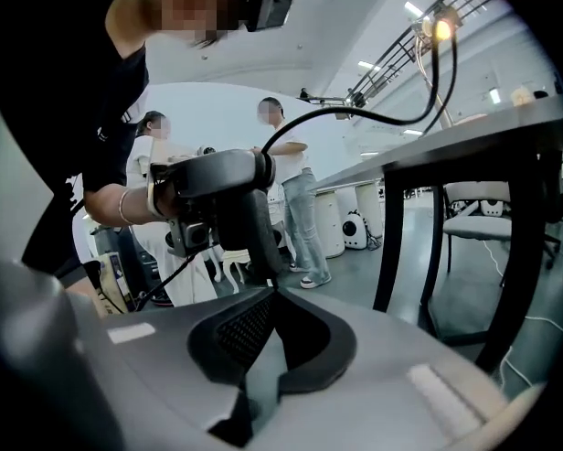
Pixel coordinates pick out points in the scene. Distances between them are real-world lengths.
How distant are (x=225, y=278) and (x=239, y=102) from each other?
2.447 metres

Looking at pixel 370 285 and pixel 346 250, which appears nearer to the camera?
pixel 370 285

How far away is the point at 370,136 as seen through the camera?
3.750m

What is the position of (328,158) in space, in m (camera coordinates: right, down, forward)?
(0.706, -0.991, 1.868)

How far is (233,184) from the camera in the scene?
8.3cm

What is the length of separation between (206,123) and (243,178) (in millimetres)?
2286

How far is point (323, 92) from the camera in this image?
13.000ft

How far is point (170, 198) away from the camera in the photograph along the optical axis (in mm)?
132

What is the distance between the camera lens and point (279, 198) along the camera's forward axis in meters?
1.503

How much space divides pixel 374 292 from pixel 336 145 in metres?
2.020

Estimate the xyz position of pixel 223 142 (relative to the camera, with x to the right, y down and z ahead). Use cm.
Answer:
(-79.8, -113.4, 162.1)

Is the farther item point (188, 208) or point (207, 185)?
point (188, 208)

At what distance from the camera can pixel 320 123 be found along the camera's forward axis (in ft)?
5.915

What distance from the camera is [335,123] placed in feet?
6.036

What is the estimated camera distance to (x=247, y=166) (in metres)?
0.081

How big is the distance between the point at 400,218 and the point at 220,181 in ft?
1.331

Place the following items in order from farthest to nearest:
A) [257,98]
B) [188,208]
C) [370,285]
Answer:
[257,98] → [370,285] → [188,208]
